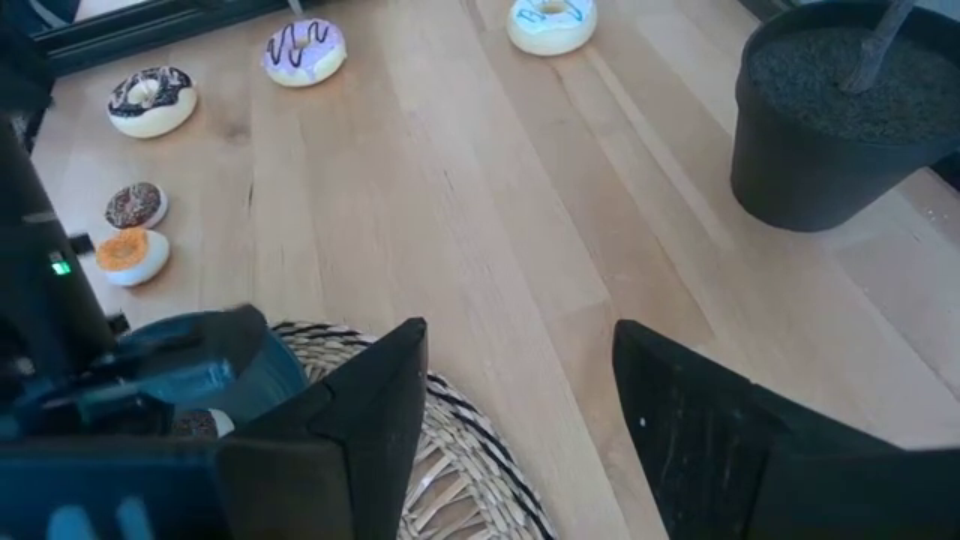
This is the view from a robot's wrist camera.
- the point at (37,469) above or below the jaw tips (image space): below
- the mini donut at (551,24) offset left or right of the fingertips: 0.054 m right
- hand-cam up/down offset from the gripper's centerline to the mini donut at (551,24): 0.111 m up
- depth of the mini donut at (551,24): 0.442 m
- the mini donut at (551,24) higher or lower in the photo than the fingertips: higher
